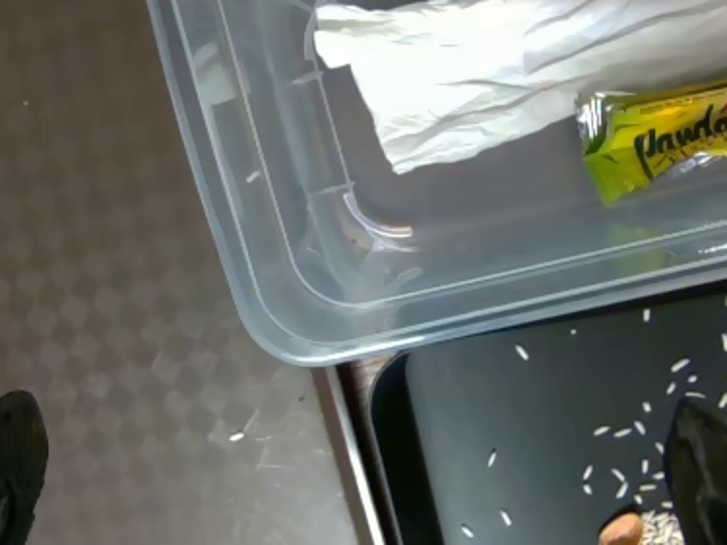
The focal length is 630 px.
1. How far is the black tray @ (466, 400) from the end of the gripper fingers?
17.9 cm.
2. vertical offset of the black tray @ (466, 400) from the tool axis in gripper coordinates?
Down: 10.6 cm.
